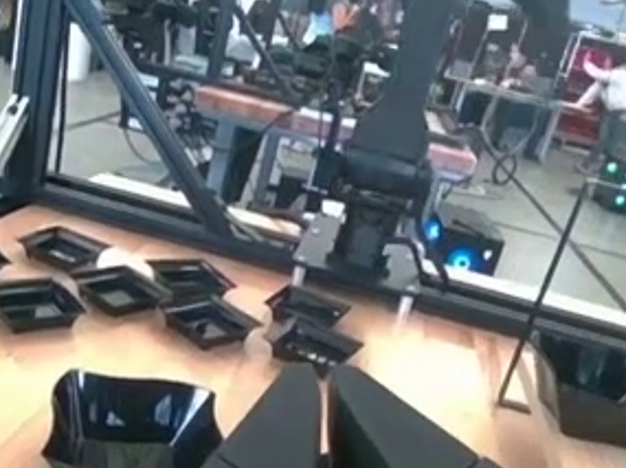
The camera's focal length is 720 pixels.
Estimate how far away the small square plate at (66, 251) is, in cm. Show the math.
Real size ≈ 6.2 cm
Edge pixels: (29, 235), (93, 260)
Apparent size = sqrt((93 - 29)^2 + (260 - 235)^2) = 69 px
Distance from the camera = focal length * real size / apparent size = 720 * 6.2 / 69 = 64.7 cm
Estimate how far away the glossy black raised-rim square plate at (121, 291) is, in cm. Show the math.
Real size ≈ 6.6 cm
Edge pixels: (80, 296), (158, 285)
Apparent size = sqrt((158 - 80)^2 + (296 - 285)^2) = 79 px
Distance from the camera = focal length * real size / apparent size = 720 * 6.6 / 79 = 60.2 cm
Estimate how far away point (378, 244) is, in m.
0.686
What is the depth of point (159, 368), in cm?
48.7
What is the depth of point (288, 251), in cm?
70.5
